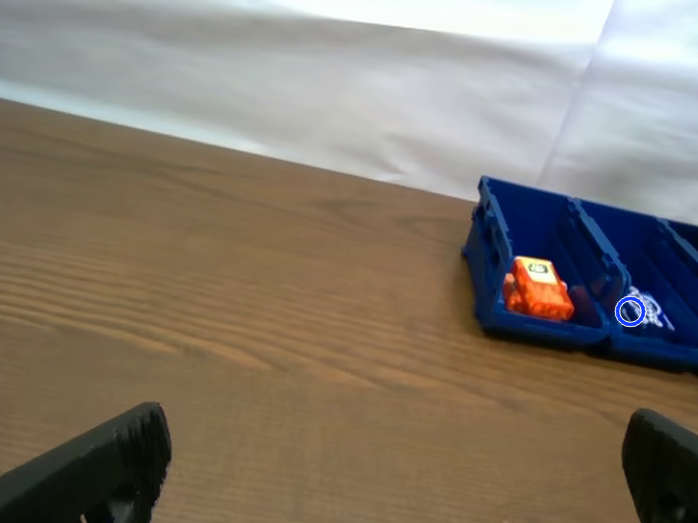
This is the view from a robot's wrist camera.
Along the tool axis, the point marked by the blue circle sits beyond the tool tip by 28.4cm.
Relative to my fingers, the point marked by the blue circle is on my right.
